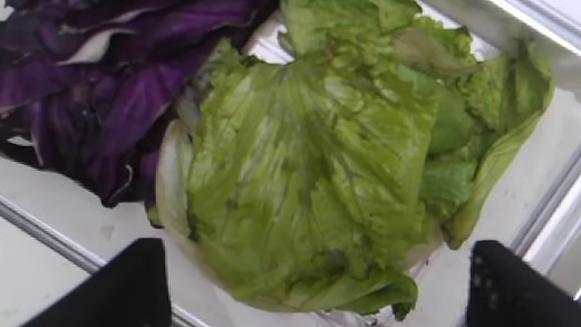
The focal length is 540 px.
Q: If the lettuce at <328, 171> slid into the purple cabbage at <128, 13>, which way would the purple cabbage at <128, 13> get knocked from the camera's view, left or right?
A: left
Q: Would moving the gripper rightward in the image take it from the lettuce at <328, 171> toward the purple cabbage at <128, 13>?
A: no
